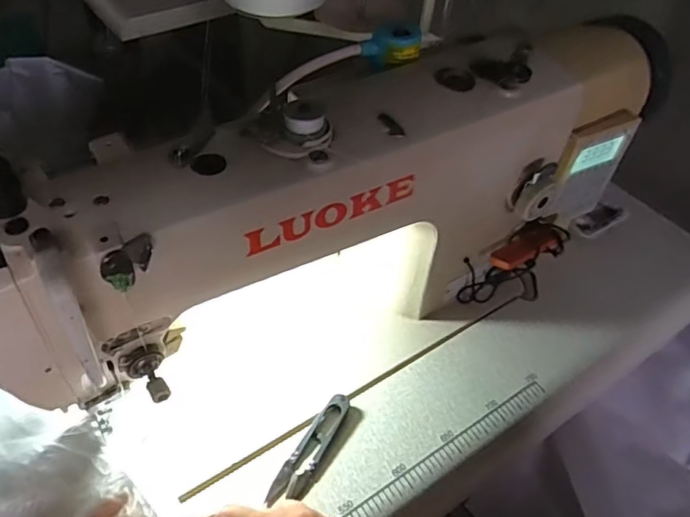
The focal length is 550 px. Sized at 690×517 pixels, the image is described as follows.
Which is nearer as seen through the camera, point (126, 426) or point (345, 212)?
point (345, 212)

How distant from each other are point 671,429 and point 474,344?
1.163 ft

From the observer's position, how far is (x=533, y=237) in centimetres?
51.7

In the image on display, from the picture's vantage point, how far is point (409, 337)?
52.2 centimetres

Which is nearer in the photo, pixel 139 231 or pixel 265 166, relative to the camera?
pixel 139 231

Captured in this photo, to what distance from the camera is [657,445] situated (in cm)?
68.1

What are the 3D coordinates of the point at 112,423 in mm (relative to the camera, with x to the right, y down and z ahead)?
(-186, 131, 433)

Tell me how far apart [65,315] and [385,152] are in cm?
21.3

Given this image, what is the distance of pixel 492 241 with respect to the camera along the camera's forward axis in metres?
0.518

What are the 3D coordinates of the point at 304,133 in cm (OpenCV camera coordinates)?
(-2.5, -7.7, 33.7)

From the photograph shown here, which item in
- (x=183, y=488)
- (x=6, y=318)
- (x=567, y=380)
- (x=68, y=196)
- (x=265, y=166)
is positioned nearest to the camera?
(x=6, y=318)

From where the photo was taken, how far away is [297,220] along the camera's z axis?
1.114 feet

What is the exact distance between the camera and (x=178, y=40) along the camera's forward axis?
1911mm

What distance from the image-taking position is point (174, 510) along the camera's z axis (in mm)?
391

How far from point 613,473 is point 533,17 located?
2.595ft

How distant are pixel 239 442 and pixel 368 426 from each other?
0.105 metres

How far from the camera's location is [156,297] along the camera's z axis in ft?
1.028

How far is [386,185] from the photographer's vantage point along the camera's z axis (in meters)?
0.369

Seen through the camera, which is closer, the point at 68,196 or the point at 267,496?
the point at 68,196

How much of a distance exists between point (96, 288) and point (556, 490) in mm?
581

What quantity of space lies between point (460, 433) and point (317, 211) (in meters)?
0.239

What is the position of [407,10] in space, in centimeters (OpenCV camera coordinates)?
(8.9, -35.6, 78.9)

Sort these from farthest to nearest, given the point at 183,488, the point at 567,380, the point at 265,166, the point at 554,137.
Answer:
the point at 567,380, the point at 554,137, the point at 183,488, the point at 265,166
